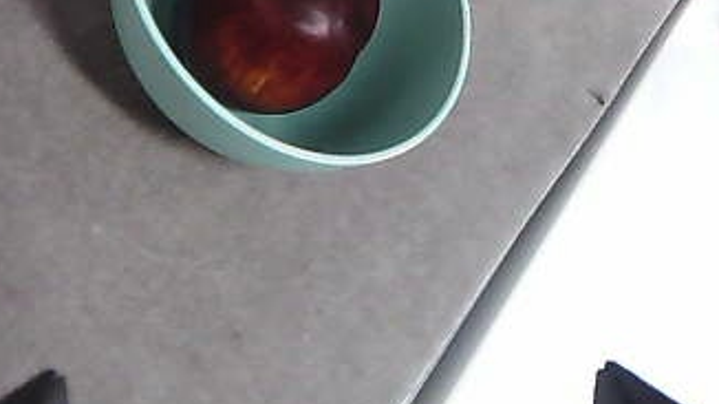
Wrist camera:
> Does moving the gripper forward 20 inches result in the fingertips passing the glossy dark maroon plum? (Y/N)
Y
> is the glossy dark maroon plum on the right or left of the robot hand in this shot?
Left
